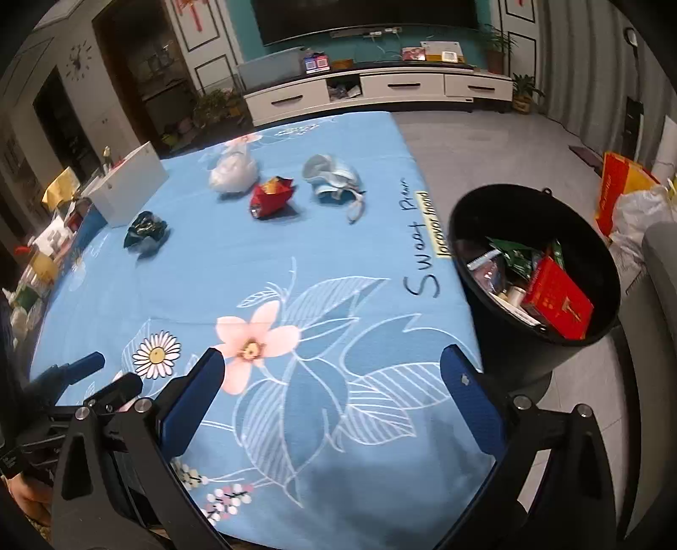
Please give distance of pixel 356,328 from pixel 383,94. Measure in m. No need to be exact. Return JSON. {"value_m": 1.87}
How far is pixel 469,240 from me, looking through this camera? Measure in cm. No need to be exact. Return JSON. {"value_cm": 28}
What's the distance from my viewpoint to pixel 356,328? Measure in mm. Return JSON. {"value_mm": 205}
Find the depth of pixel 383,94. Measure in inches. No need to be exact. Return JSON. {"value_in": 59}
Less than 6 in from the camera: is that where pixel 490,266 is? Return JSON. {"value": false}
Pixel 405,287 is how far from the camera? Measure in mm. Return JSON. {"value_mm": 219}
